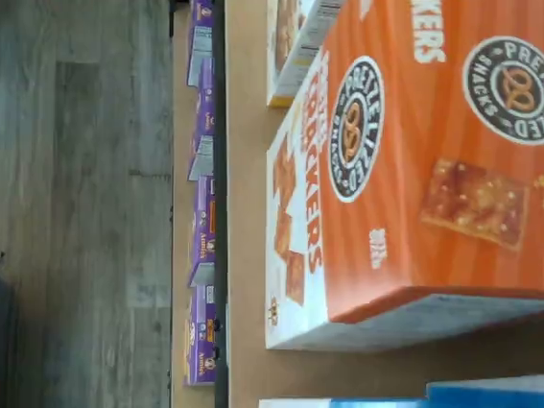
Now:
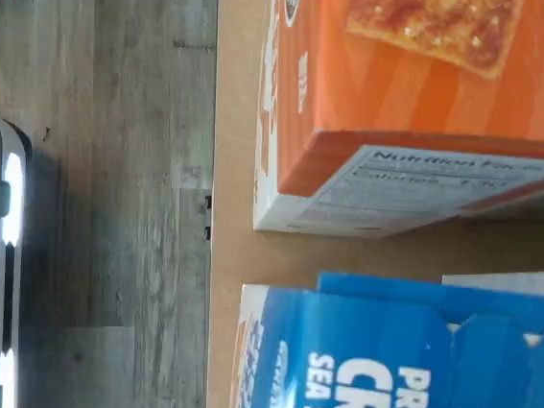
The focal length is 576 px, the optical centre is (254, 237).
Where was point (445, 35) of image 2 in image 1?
[485, 223]
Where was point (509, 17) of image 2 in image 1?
[522, 211]
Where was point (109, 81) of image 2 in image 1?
[66, 207]
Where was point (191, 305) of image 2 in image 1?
out of view
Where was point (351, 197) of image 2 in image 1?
[388, 324]
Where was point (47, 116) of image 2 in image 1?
[2, 241]
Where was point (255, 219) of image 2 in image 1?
[271, 339]
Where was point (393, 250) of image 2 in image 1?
[386, 363]
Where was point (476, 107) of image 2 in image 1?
[509, 269]
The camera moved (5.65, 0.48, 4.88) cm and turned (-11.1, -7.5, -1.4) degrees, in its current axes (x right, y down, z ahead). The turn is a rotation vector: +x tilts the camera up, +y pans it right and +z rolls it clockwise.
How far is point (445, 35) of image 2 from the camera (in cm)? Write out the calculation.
Same point in image 1: (485, 223)
Lens distortion: small
Corrected for the turn = (485, 223) rotated by (11.1, 7.5, 1.4) degrees = (587, 112)
Shift in x = 587 - 445 = 142 px
Pixels from centre = 587 - 254 = 333 px
Depth = (focal length × move right - pixels from centre × move ahead) / shift = (576 × 5.65 - 333 × 4.88) / 142 = (3254.4 - 1625.04) / 142 = 1629.36 / 142 = 11.5 cm
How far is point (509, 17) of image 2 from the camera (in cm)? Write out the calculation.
Same point in image 1: (522, 211)
Lens distortion: small
Corrected for the turn = (522, 211) rotated by (11.1, 7.5, 1.4) degrees = (632, 99)
Shift in x = 632 - 509 = 123 px
Pixels from centre = 632 - 254 = 378 px
Depth = (focal length × move right - pixels from centre × move ahead) / shift = (576 × 5.65 - 378 × 4.88) / 123 = (3254.4 - 1844.64) / 123 = 1409.76 / 123 = 11.5 cm
